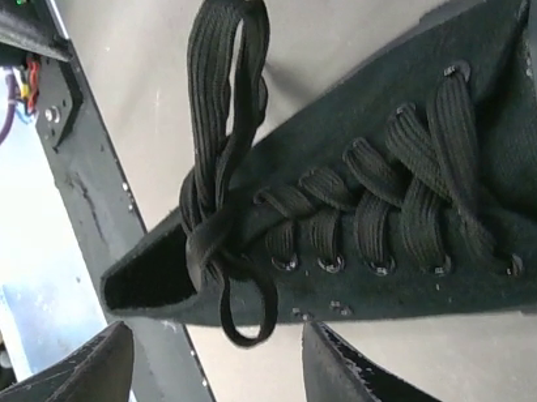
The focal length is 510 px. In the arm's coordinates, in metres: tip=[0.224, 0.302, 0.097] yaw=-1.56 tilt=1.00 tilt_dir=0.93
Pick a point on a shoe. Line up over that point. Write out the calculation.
Shoe: at (467, 176)
Going straight down, the gripper lands at: (272, 312)
Gap right in the image ≈ 0.050 m
Gap up in the image ≈ 0.048 m
Image right, in the arm's axes = (cos(yaw), sin(yaw)) = (cos(-1.56), sin(-1.56)) = (0.011, -1.000)
Image up, in the arm's axes = (-sin(yaw), cos(yaw)) = (1.000, 0.011)
Move = gap right · image right + gap up · image up = 0.050 · (0.011, -1.000) + 0.048 · (1.000, 0.011) = (0.049, -0.049) m
Target = tip + move = (0.224, 0.302) + (0.049, -0.049) = (0.273, 0.253) m
Distance to move = √(0.049² + (-0.049)²) = 0.069 m
Lined up already (within 0.02 m)? 0.069 ≥ 0.02, so no
